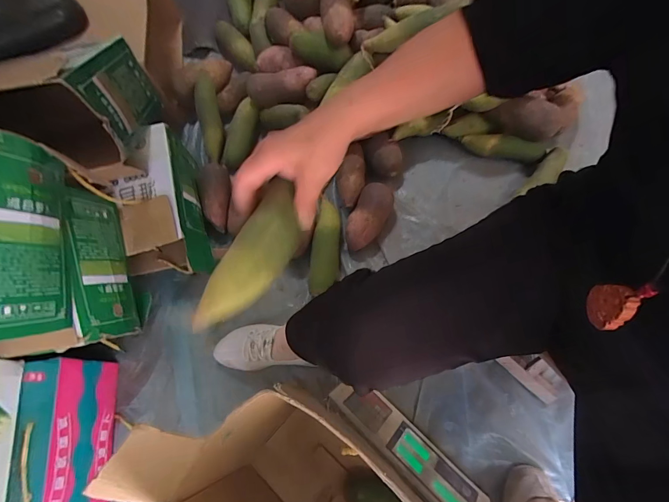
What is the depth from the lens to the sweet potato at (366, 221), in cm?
75.2
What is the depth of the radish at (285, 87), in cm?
79.0
